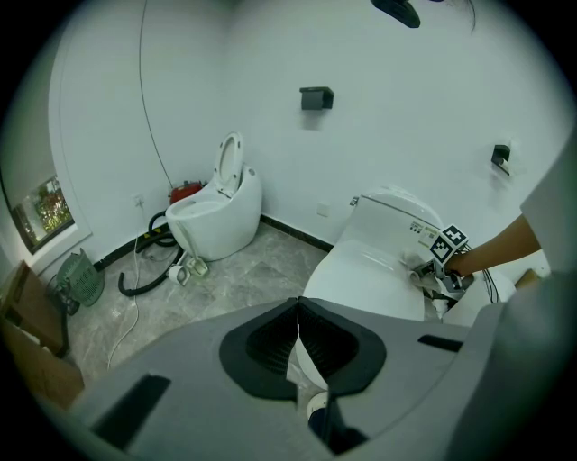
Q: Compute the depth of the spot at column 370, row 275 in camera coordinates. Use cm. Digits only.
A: 38.4
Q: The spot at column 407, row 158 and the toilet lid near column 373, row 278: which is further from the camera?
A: spot at column 407, row 158
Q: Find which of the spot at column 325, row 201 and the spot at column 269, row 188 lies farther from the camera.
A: spot at column 269, row 188
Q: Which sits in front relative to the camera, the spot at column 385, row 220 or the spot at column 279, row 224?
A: spot at column 385, row 220
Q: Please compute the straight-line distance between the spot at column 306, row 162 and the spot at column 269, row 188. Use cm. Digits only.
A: 42.9
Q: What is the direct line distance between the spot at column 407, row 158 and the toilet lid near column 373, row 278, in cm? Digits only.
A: 66.4
